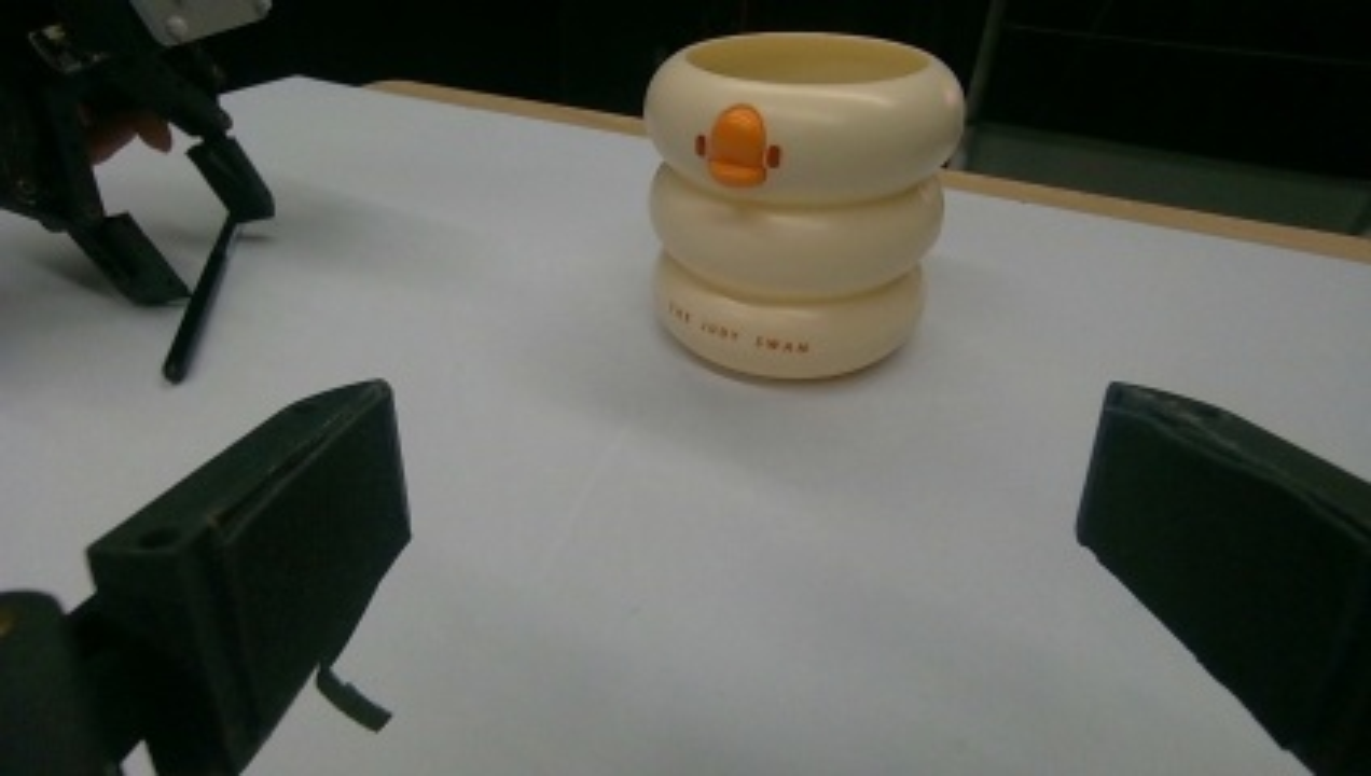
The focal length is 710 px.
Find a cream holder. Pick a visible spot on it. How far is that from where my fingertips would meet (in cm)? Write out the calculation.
Where the fingertips would meet: at (739, 428), depth ≈ 11.2 cm
Cream holder: at (784, 250), depth ≈ 21.3 cm
Forward = object depth − fingertip depth = 21.3 − 11.2 = 10.1 cm
Right of the fingertips ≈ 2.1 cm
Down from the fingertips ≈ -4.8 cm
Straight-line distance = √(forward² + right² + down²) = √(10.1² + 2.1² + (-4.8)²) = 11.4 cm
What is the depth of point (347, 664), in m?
0.163
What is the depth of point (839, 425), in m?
0.230
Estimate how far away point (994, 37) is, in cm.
143.0
